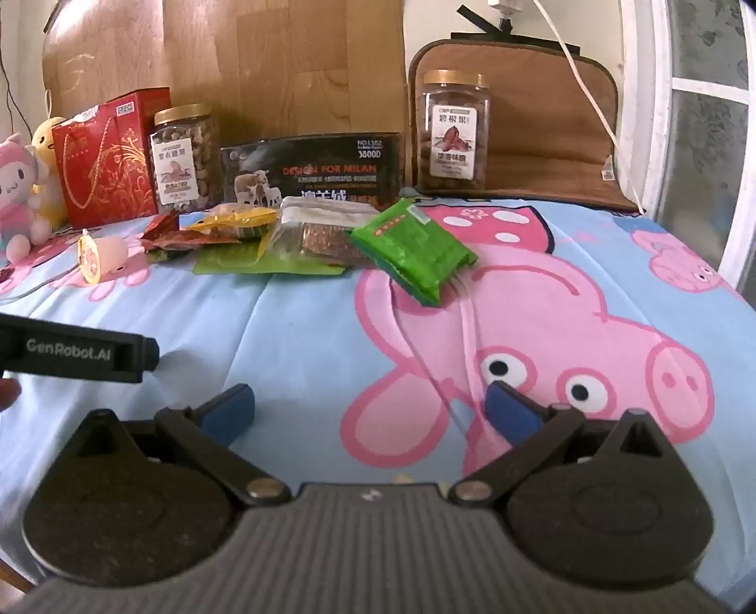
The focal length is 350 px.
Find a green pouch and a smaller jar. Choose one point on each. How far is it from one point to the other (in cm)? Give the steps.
Green pouch: at (418, 254), depth ≈ 20.3 cm
Smaller jar: at (452, 105), depth ≈ 38.6 cm
Offset across the image ≈ 23.5 cm
Depth offset = 38.6 - 20.3 = 18.3 cm
Distance = sqrt(offset across the image^2 + depth offset^2) = sqrt(23.5^2 + 18.3^2) = 29.8 cm
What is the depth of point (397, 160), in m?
0.335
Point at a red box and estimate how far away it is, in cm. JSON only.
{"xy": [103, 146], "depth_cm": 37.2}
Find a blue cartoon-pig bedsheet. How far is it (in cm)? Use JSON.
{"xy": [599, 314], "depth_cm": 18.9}
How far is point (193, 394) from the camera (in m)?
0.149
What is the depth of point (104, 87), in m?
0.429
